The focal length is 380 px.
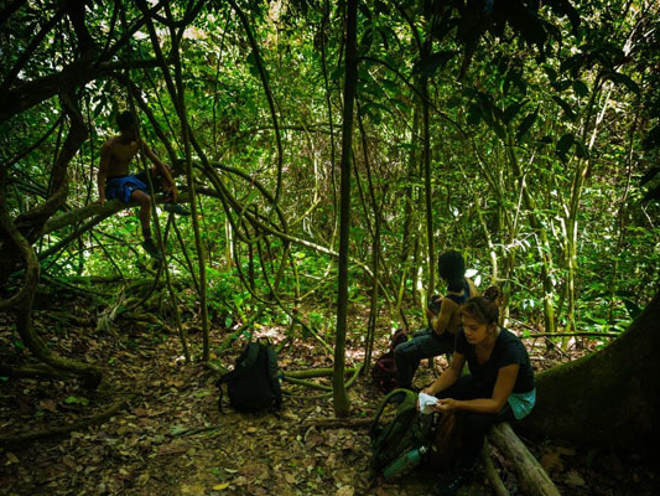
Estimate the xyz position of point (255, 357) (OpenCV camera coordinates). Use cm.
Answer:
(-62, 93, 321)

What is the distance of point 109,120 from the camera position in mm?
4104

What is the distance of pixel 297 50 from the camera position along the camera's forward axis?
196 inches

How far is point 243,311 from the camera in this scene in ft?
17.7

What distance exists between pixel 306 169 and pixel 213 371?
397cm

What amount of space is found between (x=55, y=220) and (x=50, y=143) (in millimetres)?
3124

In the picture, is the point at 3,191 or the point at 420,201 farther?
the point at 420,201

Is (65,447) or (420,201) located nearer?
(65,447)

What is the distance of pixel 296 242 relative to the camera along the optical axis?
13.2 ft

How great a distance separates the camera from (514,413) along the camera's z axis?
2.30m

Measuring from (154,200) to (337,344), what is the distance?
1.95 meters

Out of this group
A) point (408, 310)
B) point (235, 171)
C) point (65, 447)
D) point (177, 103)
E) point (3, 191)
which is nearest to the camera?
point (3, 191)

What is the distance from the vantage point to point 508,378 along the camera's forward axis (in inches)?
86.2

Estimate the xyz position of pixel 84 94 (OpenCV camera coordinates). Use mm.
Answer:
(-2219, -1387, 3487)

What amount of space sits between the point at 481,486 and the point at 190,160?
10.1 ft

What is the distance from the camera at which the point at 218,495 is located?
7.61 feet

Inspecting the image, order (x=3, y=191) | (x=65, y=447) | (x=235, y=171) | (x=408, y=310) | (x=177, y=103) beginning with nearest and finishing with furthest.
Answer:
(x=3, y=191)
(x=65, y=447)
(x=177, y=103)
(x=235, y=171)
(x=408, y=310)

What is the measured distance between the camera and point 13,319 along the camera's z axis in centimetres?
385

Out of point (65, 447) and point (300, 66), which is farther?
point (300, 66)

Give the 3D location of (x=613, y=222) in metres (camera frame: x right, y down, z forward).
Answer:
(4.04, -0.36, 5.28)

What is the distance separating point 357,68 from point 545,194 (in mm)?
3611

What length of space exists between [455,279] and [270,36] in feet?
19.3

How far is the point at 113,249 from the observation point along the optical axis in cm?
635
